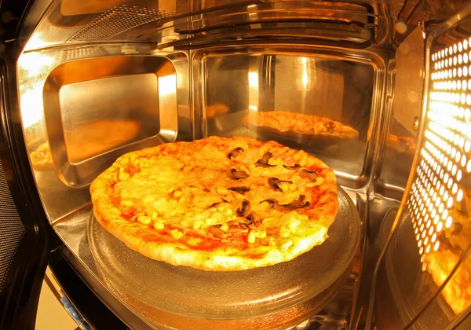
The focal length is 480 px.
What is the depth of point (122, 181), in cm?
57.7
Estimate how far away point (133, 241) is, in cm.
46.3
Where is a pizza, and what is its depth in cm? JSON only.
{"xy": [217, 203], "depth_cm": 54.1}
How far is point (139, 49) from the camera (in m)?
0.656
